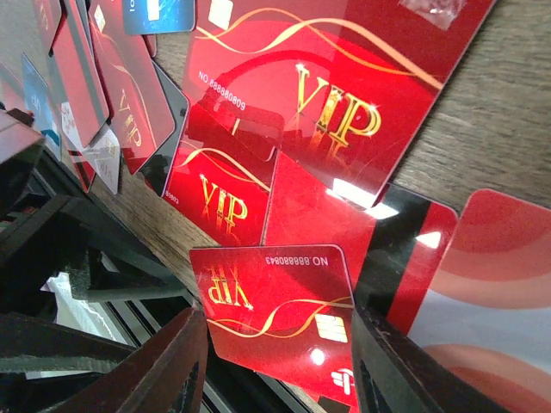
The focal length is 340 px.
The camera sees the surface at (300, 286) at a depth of 111 mm.
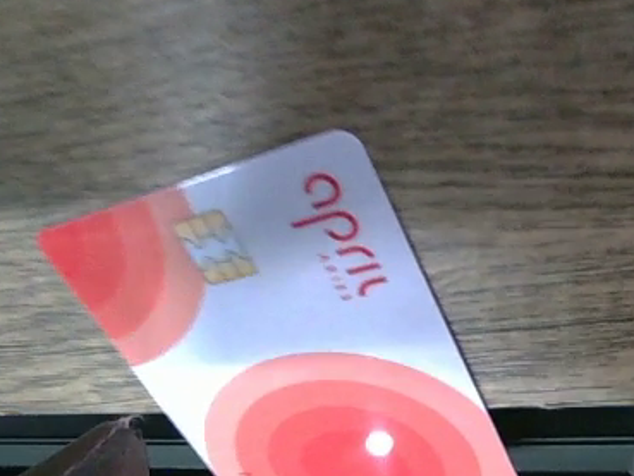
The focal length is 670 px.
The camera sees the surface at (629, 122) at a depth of 72 mm.
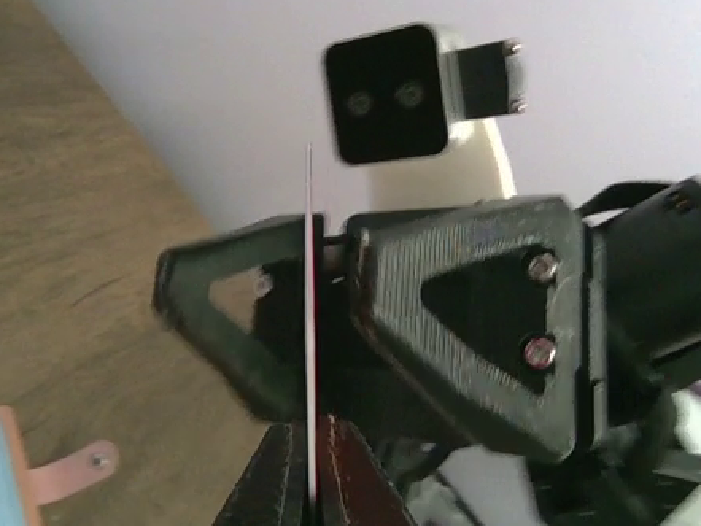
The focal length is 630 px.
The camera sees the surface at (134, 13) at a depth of 689 mm.
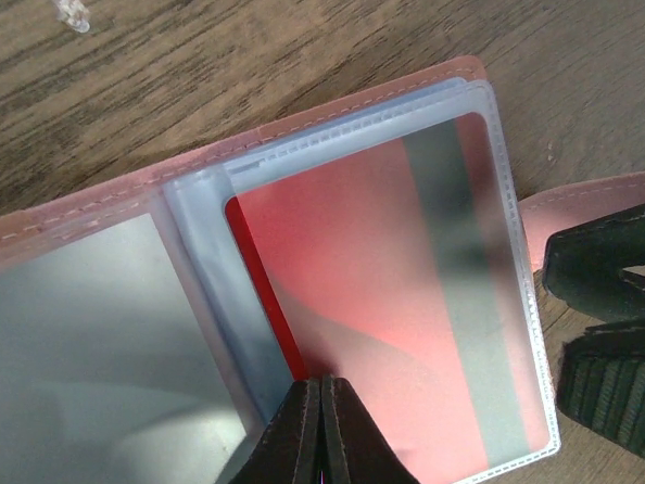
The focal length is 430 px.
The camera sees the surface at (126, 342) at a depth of 80 mm.
